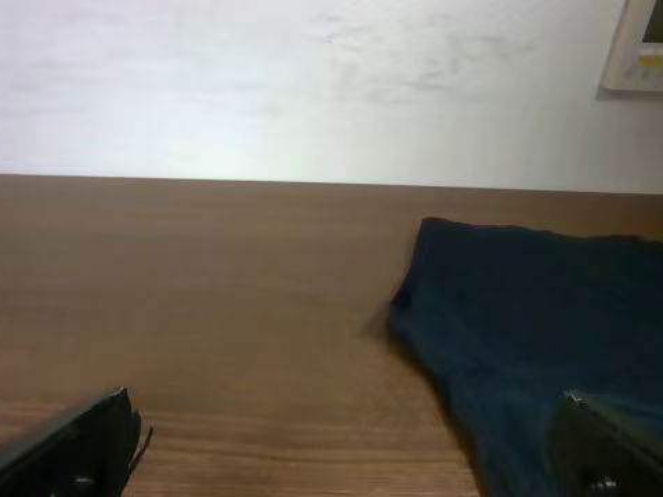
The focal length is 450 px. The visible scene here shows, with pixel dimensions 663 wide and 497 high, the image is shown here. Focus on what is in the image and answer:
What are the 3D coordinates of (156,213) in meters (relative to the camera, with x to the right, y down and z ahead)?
(-0.210, -0.043, 0.542)

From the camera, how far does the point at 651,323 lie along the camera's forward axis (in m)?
0.378

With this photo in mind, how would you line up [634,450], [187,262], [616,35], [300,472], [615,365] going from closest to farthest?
[634,450] < [300,472] < [615,365] < [187,262] < [616,35]

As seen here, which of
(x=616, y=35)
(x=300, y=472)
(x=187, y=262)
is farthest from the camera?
(x=616, y=35)

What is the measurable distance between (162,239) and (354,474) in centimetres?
33.2

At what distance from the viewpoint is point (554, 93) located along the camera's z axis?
0.559 m

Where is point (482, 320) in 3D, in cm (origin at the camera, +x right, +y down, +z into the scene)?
(12.8, 6.1, 37.7)

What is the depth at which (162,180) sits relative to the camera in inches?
24.53

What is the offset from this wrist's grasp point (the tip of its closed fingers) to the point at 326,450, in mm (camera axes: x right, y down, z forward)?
(-5, 90, 181)

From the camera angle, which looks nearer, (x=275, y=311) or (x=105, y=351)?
(x=105, y=351)

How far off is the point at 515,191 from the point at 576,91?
14.4cm

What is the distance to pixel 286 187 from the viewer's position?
0.614m

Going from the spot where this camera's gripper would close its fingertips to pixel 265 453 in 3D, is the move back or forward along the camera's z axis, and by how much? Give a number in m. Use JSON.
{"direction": "forward", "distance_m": 0.179}

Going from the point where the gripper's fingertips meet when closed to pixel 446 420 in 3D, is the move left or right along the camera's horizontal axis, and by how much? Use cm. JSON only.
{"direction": "right", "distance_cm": 7.5}

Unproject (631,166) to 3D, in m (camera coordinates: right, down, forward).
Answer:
(0.417, -0.114, 0.608)

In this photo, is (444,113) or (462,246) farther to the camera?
(444,113)

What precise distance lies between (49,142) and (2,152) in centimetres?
6.9

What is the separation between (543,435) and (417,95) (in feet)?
1.385

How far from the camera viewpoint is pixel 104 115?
0.581 m

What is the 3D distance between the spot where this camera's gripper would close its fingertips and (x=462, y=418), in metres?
0.229

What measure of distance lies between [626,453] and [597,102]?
61.7cm

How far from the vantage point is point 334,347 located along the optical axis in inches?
13.94

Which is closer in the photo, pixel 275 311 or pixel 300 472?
pixel 300 472

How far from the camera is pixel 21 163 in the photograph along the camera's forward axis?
616 mm

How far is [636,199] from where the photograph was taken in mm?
606

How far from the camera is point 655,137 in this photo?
0.586 meters

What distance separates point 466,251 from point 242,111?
1.085 ft
